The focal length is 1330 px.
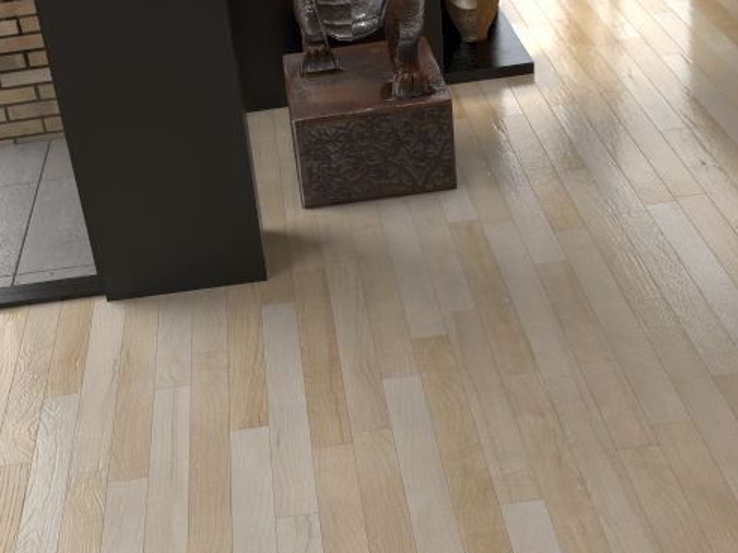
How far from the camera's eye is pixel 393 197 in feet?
14.6

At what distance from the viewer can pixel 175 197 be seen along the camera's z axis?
12.7 feet

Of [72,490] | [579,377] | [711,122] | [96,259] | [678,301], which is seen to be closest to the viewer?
[72,490]

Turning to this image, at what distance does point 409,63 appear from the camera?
4427mm

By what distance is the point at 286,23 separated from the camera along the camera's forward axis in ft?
16.9

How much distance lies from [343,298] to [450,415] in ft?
2.34

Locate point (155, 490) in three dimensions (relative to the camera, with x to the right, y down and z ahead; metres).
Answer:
(-0.51, 0.51, 3.11)

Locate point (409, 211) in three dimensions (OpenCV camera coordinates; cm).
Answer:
(13, -20, 436)

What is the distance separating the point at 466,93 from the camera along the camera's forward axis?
5236 millimetres

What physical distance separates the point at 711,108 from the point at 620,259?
1172 mm

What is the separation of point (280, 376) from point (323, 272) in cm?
58

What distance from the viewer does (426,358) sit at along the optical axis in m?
3.54

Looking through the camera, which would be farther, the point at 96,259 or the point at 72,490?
the point at 96,259

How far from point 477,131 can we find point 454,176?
50 cm

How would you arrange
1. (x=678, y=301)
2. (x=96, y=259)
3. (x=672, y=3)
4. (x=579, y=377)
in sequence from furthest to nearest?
1. (x=672, y=3)
2. (x=96, y=259)
3. (x=678, y=301)
4. (x=579, y=377)

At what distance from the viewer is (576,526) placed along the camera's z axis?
9.35 ft

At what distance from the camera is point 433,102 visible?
14.2ft

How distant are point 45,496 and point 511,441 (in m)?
1.13

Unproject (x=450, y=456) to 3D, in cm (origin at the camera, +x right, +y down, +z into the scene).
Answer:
(19, 42, 313)

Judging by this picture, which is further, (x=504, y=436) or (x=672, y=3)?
(x=672, y=3)

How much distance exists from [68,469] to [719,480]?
5.07 feet

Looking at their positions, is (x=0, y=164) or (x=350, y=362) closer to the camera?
(x=350, y=362)

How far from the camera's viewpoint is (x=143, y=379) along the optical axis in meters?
3.57
